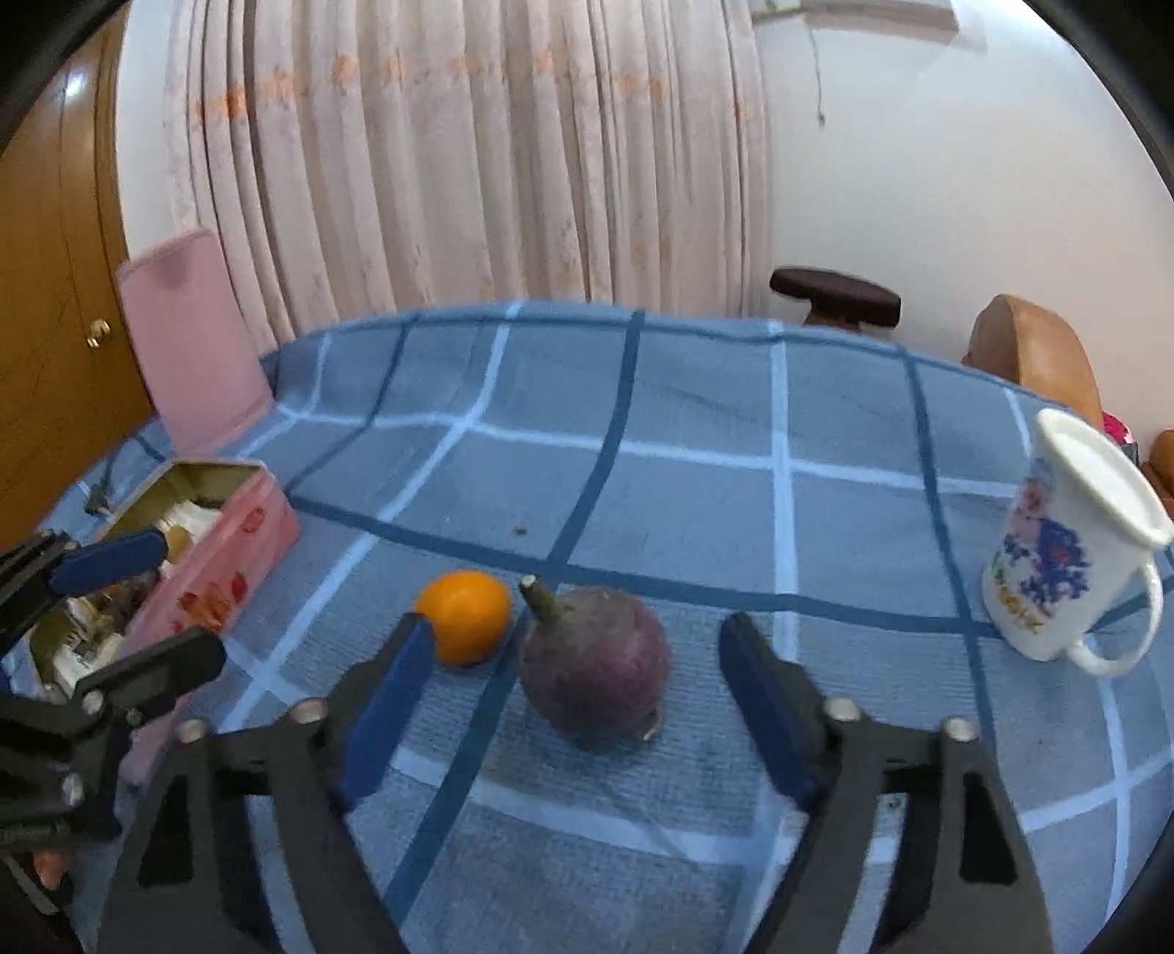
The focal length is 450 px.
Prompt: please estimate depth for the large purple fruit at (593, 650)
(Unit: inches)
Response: 4.8 inches

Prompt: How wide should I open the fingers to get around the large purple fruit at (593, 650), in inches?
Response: 1.8 inches

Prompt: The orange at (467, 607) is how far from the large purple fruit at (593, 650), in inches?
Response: 2.2 inches

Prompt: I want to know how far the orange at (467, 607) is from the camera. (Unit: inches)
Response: 6.2 inches

